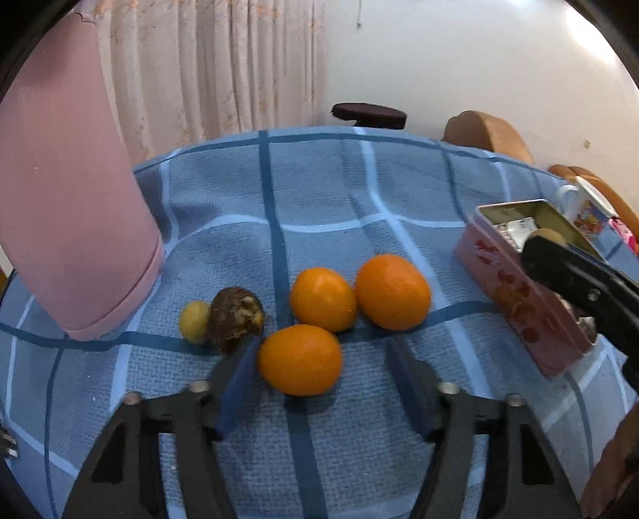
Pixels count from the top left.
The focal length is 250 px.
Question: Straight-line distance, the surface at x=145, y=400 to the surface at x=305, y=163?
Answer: around 22.6 cm

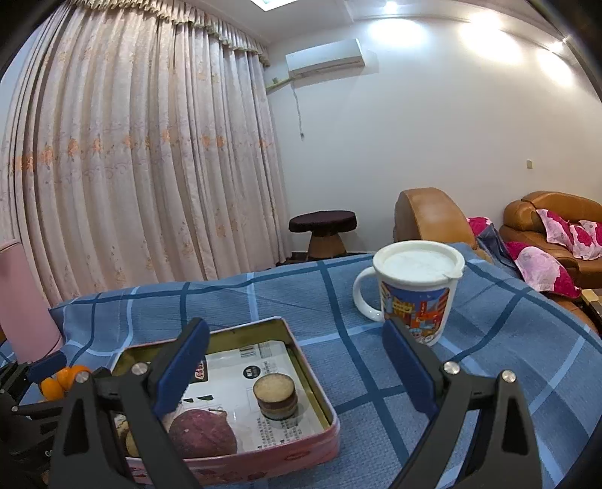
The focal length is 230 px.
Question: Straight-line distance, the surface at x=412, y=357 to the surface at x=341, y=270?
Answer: around 24.2 cm

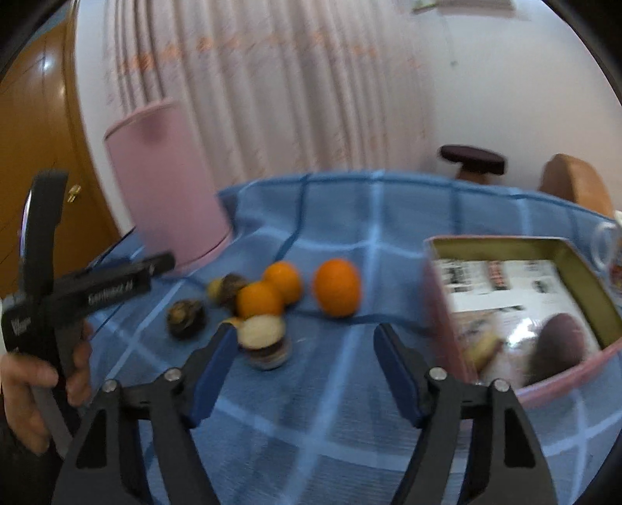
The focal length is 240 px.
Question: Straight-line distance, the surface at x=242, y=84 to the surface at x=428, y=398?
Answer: around 119.9 cm

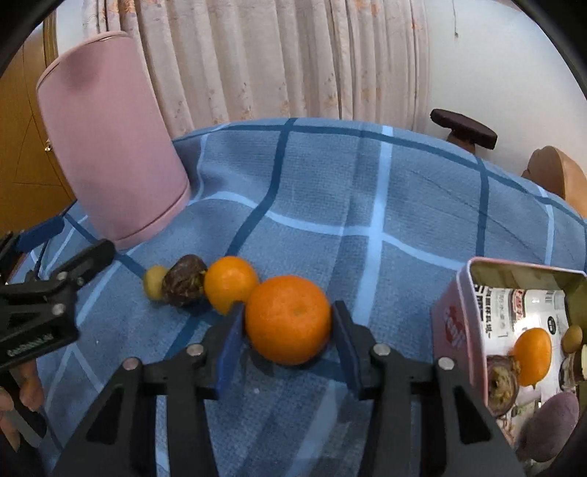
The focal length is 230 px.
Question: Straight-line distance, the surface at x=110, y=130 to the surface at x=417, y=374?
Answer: around 26.2 cm

